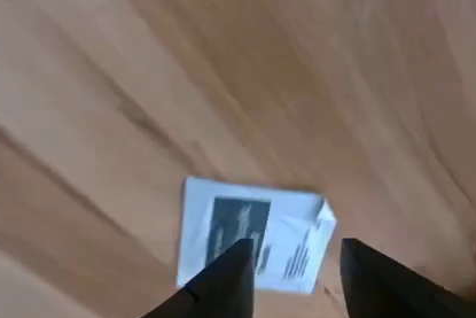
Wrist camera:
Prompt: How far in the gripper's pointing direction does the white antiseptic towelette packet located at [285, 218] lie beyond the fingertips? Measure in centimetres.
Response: 3.1 centimetres

